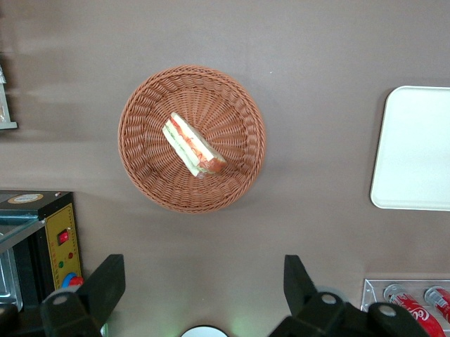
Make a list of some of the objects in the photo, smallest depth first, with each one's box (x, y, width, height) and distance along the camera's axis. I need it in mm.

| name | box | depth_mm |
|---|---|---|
| wrapped sandwich | [162, 112, 64, 66] | 478 |
| black yellow toaster oven | [0, 190, 83, 120] | 516 |
| brown wicker basket | [119, 65, 146, 148] | 560 |
| gray plastic object | [0, 66, 18, 64] | 563 |
| white round object | [8, 194, 36, 10] | 570 |
| white tray | [371, 86, 79, 125] | 595 |
| red soda can | [383, 284, 62, 53] | 658 |
| white tray | [361, 279, 89, 57] | 668 |

